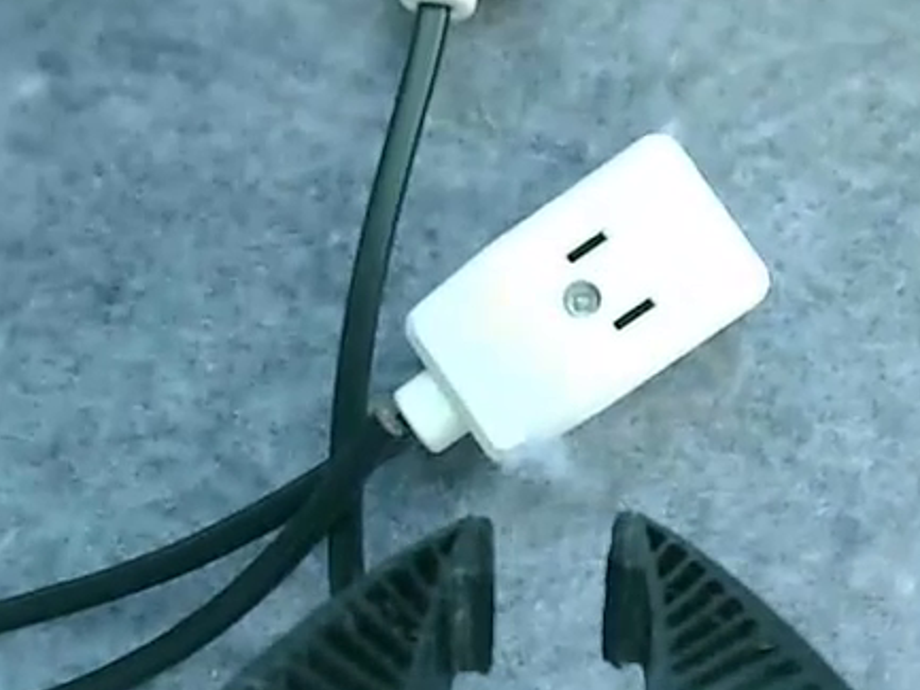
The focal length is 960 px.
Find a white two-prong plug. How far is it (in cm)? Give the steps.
Pixel: (632, 268)
Opposite edges: (408, 425), (721, 206)
Span in pixels = sqrt((721 - 408)^2 + (425 - 206)^2) = 382 px
Physical span ≈ 5.5 cm
Distance = focal length * physical span / span in pixels = 960 * 5.5 / 382 = 13.8 cm
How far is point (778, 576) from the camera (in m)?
0.15
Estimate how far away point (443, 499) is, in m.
0.15
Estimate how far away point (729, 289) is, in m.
0.14
